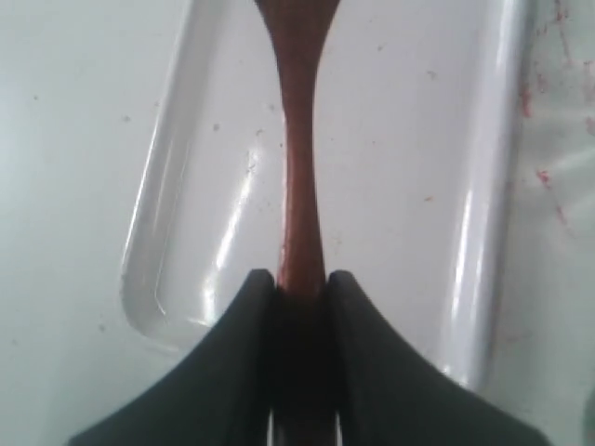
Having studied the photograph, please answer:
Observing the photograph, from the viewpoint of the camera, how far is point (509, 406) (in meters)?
0.21

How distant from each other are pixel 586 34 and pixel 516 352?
161 mm

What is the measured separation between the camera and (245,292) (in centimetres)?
10.5

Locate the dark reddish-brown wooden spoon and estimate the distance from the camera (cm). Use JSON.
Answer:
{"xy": [299, 158], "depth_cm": 11.1}

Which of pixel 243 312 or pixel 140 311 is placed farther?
pixel 140 311

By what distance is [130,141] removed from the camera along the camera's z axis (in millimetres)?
303

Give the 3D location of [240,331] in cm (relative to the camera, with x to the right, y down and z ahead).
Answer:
(-1.1, 2.5, 8.9)

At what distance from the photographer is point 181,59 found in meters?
0.30

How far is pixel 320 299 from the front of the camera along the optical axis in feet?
0.34

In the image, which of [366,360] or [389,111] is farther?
[389,111]

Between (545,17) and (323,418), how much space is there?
9.16 inches

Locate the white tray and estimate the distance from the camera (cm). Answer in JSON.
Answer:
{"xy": [483, 186], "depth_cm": 23.3}

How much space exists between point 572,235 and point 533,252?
19 millimetres

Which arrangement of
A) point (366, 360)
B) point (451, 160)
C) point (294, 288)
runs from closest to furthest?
point (366, 360)
point (294, 288)
point (451, 160)

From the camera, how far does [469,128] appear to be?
23.9 cm

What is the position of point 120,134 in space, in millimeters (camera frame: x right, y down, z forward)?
(-117, -46, 306)

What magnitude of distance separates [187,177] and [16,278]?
13.2 centimetres

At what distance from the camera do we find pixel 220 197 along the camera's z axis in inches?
10.89

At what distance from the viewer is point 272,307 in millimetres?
106
